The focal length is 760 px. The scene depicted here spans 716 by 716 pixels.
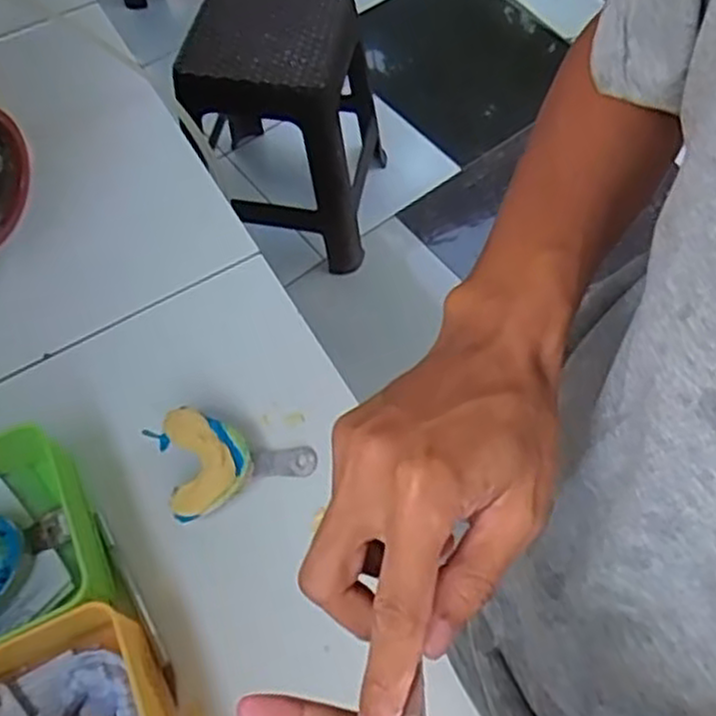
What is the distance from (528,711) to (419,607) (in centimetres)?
17.6

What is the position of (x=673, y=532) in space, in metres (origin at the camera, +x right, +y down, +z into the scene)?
(0.114, 0.062, 0.279)

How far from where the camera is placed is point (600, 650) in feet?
1.162

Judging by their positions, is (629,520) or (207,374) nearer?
(629,520)

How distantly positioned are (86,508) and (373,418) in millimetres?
333

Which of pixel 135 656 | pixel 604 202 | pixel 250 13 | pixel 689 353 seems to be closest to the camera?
pixel 689 353

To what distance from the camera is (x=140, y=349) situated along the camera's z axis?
0.617 m

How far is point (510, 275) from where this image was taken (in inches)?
13.06

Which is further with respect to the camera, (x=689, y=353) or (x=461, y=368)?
(x=461, y=368)

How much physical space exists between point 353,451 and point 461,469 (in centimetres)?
4.0

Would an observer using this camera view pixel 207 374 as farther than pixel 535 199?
Yes

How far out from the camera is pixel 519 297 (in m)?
0.321

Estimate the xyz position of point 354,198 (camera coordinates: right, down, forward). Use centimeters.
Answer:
(-0.8, -31.8, 148.5)

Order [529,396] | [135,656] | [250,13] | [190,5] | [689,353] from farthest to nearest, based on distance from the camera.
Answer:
[190,5] → [250,13] → [135,656] → [529,396] → [689,353]

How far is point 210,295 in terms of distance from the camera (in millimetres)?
639

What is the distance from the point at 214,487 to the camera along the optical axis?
53.7 cm

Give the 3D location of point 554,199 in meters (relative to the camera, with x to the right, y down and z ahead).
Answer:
(0.091, -0.074, 0.346)

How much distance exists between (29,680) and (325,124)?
40.95 inches

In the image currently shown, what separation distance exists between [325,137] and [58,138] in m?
0.687

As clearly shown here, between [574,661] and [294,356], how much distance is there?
33.4cm

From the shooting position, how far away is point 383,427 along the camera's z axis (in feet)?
0.929

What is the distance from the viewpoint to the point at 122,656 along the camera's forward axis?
0.480 meters

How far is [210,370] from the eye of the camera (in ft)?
2.024
